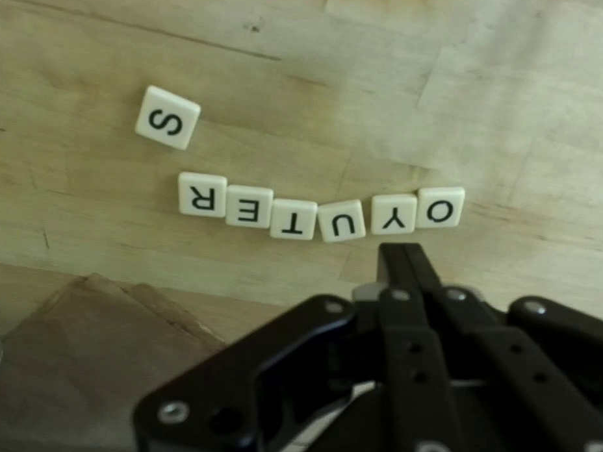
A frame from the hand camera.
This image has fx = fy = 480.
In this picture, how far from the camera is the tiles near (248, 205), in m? 0.195 m
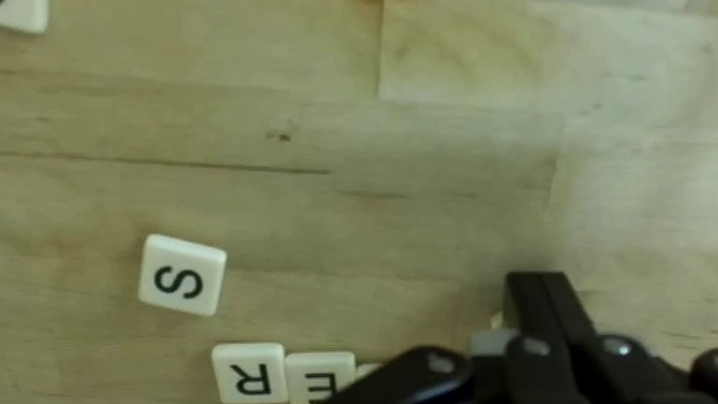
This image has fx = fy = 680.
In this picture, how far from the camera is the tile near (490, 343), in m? 0.139 m
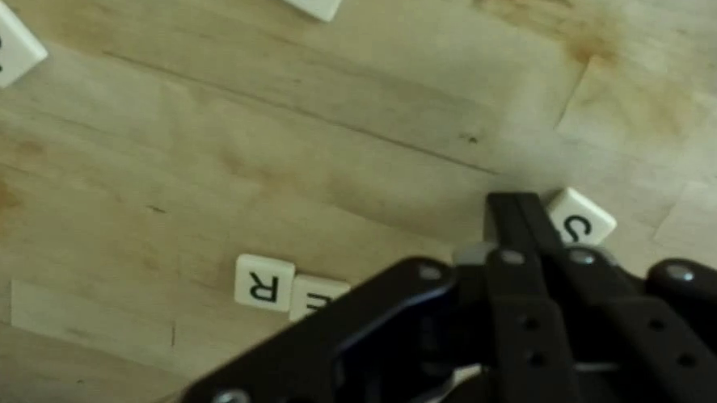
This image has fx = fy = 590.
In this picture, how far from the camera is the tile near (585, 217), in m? 0.171 m
